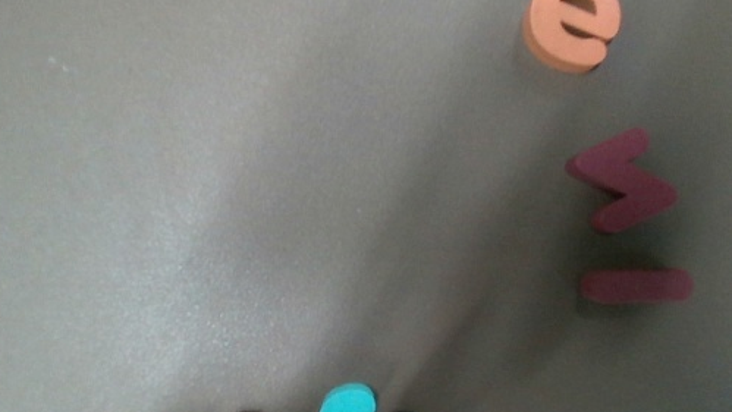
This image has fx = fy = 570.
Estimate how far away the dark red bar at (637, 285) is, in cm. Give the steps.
Physical span ≈ 3.0 cm
Opposite edges: (580, 289), (691, 283)
Apparent span = √((691 - 580)² + (289 - 283)²) = 111 px
Depth = focal length × physical span / apparent span = 570 × 3.0 / 111 = 15.4 cm
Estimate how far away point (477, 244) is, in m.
0.16
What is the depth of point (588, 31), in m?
0.16
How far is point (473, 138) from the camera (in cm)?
16.2
